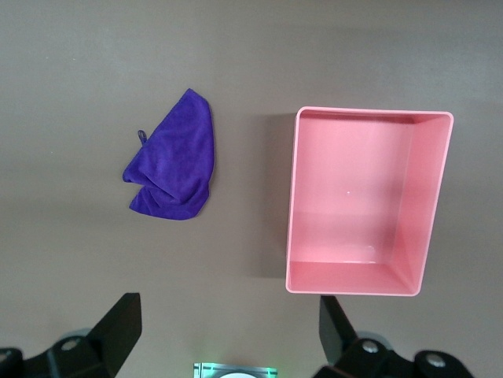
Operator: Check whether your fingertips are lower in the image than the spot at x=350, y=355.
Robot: no
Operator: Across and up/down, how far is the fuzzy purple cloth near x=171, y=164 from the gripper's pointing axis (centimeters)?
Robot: left by 13.8 cm, then up by 5.9 cm
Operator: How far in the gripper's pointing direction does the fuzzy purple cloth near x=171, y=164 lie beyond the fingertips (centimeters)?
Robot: 41.6 cm
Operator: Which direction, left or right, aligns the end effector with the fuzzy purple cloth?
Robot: left
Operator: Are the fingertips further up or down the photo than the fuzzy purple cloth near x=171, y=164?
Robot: down
